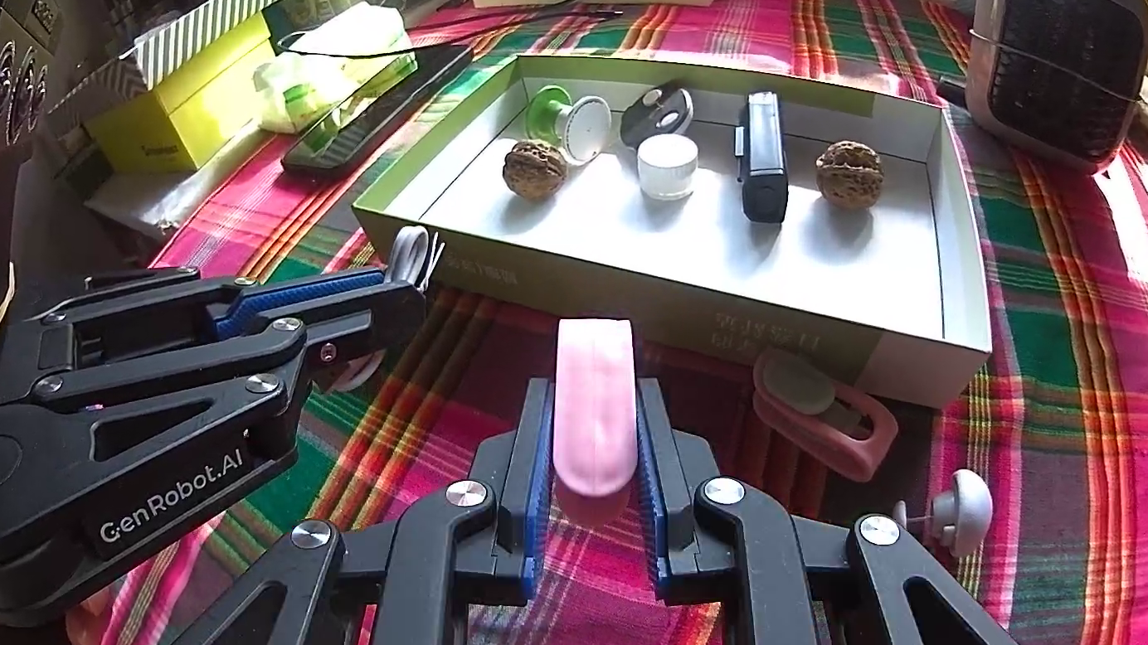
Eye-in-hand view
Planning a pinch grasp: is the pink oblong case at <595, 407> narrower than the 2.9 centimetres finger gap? Yes
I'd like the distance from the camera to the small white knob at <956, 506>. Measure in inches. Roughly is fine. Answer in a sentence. From where the picture was taken, the small white knob at <956, 506> is about 4 inches away.
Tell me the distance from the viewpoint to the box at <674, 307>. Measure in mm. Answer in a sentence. Looking through the camera, the box at <674, 307> is about 154 millimetres away.
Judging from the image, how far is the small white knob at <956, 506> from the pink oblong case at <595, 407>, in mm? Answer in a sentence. The segment joining the small white knob at <956, 506> and the pink oblong case at <595, 407> has a length of 103 millimetres.
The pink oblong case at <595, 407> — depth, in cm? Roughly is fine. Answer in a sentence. The depth of the pink oblong case at <595, 407> is 10 centimetres.
